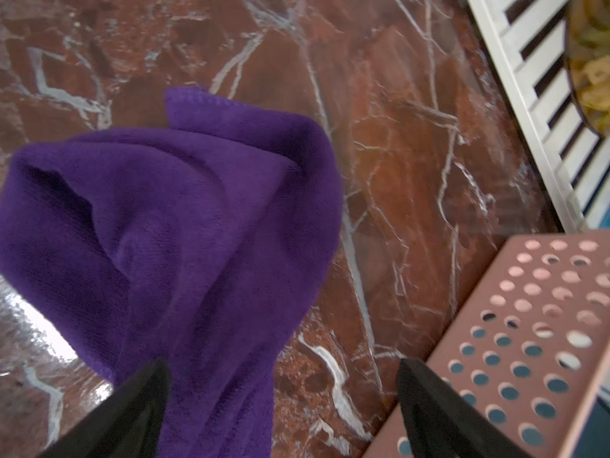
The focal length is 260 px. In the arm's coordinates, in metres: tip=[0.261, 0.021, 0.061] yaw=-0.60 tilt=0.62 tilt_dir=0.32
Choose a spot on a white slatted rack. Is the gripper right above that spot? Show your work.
White slatted rack: pixel (536, 104)
Where the gripper would land: (246, 325)
Gap right in the image ≈ 0.247 m
Gap up in the image ≈ 0.149 m
Image right, in the arm's axes = (cos(yaw), sin(yaw)) = (cos(-0.60), sin(-0.60)) = (0.825, -0.565)
Image up, in the arm's axes = (-sin(yaw), cos(yaw)) = (0.565, 0.825)
Move = gap right × image right + gap up × image up = 0.247 × (0.825, -0.565) + 0.149 × (0.565, 0.825) = (0.288, -0.017) m
Target = tip + move = (0.261, 0.021) + (0.288, -0.017) = (0.549, 0.004) m
Length of the move = √(0.288² + (-0.017)²) = 0.289 m
Lined up (within 0.02 m)? 0.289 ≥ 0.02, so no
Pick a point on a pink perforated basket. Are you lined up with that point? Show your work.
Pink perforated basket: pixel (536, 329)
Where the gripper would land: (246, 325)
Gap right in the image ≈ 0.172 m
Gap up in the image ≈ -0.008 m
Image right, in the arm's axes = (cos(yaw), sin(yaw)) = (cos(-0.60), sin(-0.60)) = (0.825, -0.565)
Image up, in the arm's axes = (-sin(yaw), cos(yaw)) = (0.565, 0.825)
Move = gap right × image right + gap up × image up = 0.172 × (0.825, -0.565) + (-0.008) × (0.565, 0.825) = (0.137, -0.104) m
Target = tip + move = (0.261, 0.021) + (0.137, -0.104) = (0.398, -0.083) m
Length of the move = √(0.137² + (-0.104)²) = 0.172 m
Lined up (within 0.02 m)? 0.172 ≥ 0.02, so no
